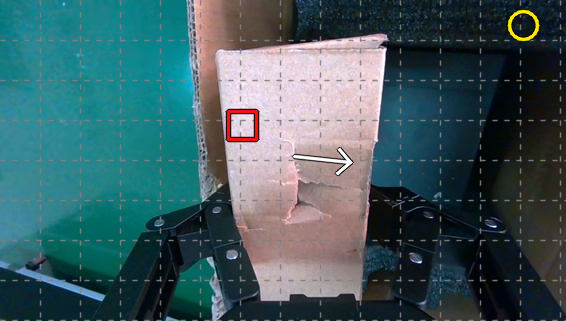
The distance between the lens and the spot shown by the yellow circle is 22.2 cm.
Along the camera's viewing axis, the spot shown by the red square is 10.8 cm out.
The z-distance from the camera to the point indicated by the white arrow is 11.1 cm.
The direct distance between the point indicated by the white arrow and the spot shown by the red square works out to 4.3 cm.
